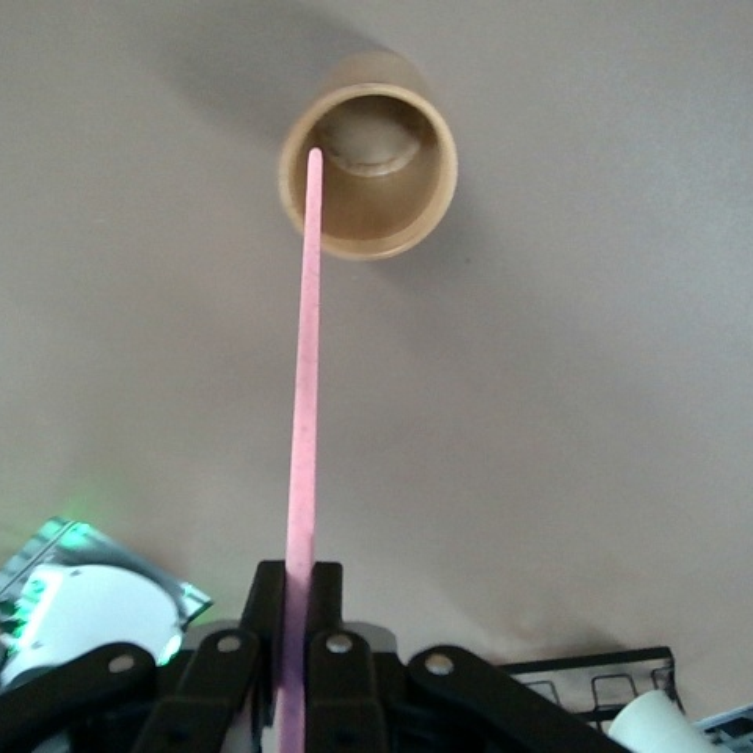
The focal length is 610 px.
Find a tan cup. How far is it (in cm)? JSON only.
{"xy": [386, 141], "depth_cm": 36.1}
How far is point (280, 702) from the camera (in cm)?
13.6
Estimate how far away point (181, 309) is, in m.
0.46
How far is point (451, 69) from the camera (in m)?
0.36
